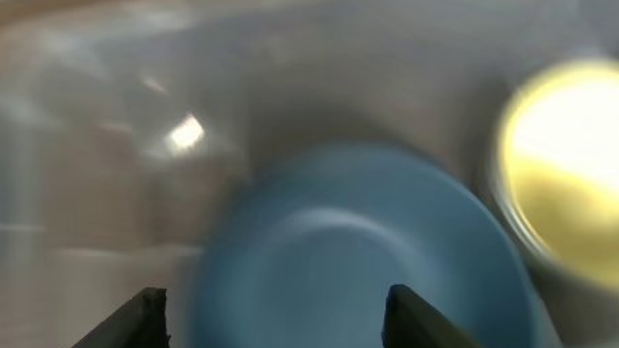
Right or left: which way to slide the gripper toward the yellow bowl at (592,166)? Right
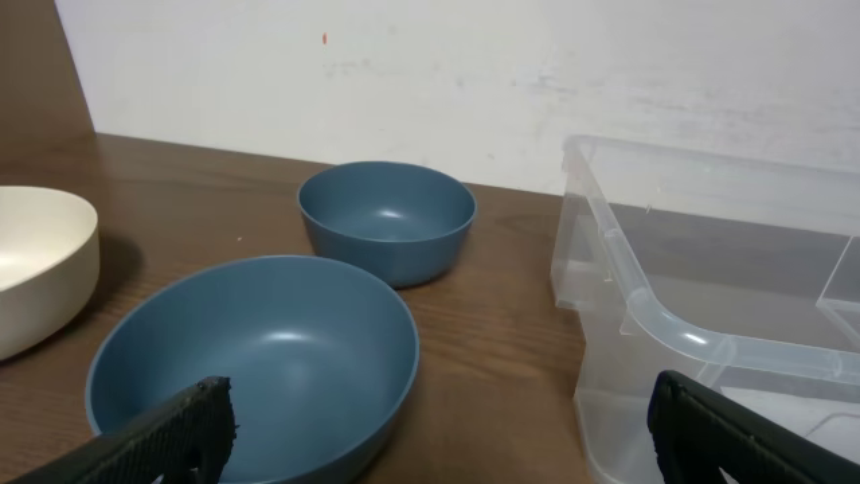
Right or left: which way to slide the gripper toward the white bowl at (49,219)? Left
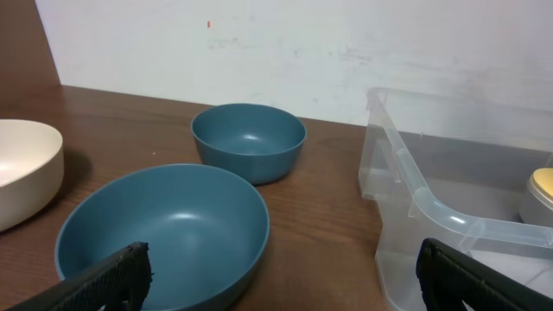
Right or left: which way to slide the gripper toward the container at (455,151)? Right
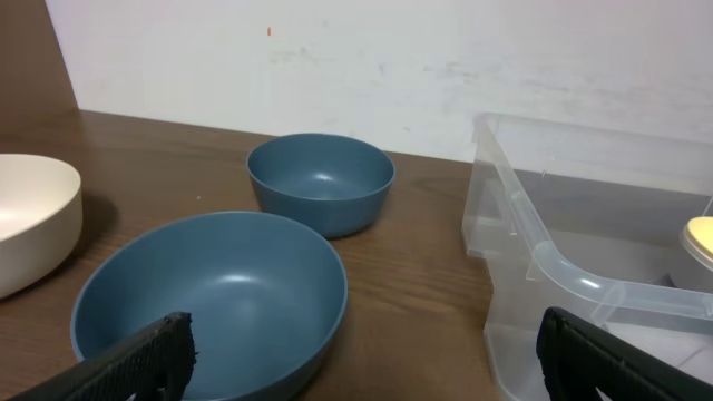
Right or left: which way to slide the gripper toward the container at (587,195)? Right
